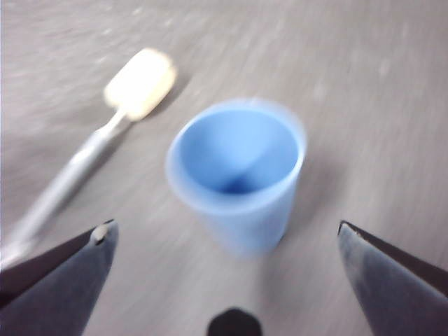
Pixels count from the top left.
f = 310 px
Where is the cup left-right relative to the gripper fingers, and how far, in centimetres?
right 0.5 cm
distance from camera to the cup?
Options: 24.7 cm | 11.9 cm
24.7 cm
